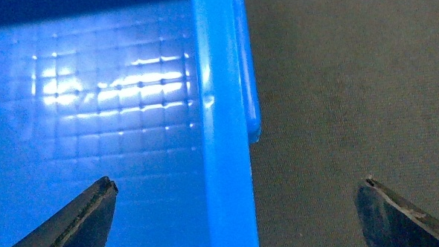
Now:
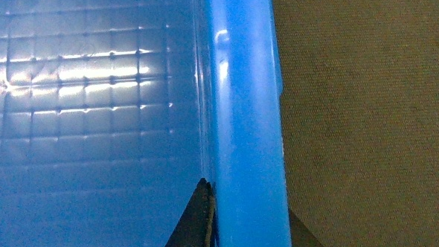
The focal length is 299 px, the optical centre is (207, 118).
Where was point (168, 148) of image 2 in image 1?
[198, 163]
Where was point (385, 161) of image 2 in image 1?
[399, 167]
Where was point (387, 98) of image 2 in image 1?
[398, 108]
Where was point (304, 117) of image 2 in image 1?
[320, 130]
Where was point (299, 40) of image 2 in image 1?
[311, 60]
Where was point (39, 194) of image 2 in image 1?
hidden
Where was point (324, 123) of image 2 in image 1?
[339, 134]
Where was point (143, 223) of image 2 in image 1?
[180, 229]
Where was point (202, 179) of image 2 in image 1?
on the gripper
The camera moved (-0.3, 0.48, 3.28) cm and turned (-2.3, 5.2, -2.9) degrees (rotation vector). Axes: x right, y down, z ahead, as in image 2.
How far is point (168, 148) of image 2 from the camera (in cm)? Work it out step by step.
In image 1: (198, 163)
Lens distortion: small
With the camera's turn undone = (198, 163) rotated by (2.3, -5.2, 2.9) degrees = (169, 150)
Shift in y = 150 - 148 = 2 px, too small to triangulate
Estimated depth: about 23.0 cm
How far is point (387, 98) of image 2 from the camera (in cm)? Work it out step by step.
In image 1: (398, 108)
Lens distortion: small
With the camera's turn undone = (398, 108) rotated by (2.3, -5.2, 2.9) degrees = (363, 105)
Shift in x = 363 - 387 = -24 px
Pixels from centre = 363 - 207 = 156 px
Depth = (focal length * move right - pixels from centre * move ahead) / shift = (299 * (-0.3) - 156 * 3.28) / (-24) = (-89.7 - 511.68) / (-24) = -601.38 / (-24) = 25.1 cm
